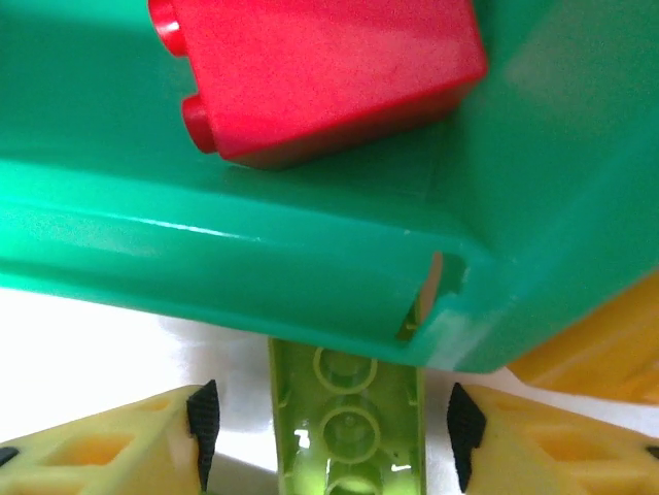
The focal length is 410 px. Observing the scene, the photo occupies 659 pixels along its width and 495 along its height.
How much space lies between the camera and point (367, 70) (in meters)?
0.05

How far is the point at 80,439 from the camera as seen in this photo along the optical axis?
0.07 metres

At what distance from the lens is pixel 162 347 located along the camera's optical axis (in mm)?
99

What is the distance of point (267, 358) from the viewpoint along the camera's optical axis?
0.10 meters

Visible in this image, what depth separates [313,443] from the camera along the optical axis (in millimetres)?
88

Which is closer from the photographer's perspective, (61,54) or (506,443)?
(506,443)

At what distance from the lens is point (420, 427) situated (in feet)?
0.28

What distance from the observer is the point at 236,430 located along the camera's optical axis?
101 millimetres

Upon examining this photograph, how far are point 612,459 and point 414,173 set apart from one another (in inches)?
2.26

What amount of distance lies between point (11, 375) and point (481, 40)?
0.424 feet

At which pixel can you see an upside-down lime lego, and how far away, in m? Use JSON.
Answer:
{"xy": [345, 411], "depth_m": 0.085}

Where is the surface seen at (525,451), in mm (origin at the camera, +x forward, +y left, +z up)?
(61, -30, -31)

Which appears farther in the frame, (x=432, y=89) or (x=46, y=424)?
(x=46, y=424)

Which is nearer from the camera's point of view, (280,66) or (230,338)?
(280,66)

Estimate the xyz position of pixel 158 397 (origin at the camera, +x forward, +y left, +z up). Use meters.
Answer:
(0.081, 0.035, -0.029)

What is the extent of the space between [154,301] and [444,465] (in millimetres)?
79

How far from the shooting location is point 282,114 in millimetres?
55

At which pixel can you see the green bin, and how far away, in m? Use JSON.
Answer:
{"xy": [310, 258], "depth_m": 0.048}

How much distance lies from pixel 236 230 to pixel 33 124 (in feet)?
0.24
